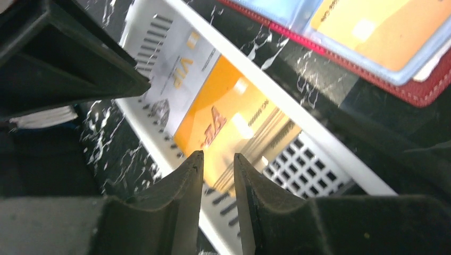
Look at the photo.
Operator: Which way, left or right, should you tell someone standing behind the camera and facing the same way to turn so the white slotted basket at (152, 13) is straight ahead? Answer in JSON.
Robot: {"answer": "left"}
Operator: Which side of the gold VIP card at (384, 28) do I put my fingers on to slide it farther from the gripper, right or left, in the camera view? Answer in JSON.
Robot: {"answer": "left"}
